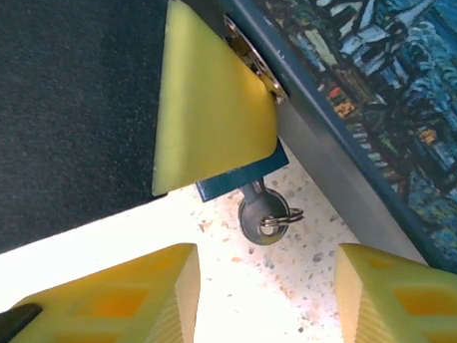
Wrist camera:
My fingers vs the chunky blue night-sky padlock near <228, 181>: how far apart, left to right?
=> left 0.9 cm
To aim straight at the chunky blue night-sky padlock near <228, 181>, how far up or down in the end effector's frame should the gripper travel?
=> up 1.9 cm
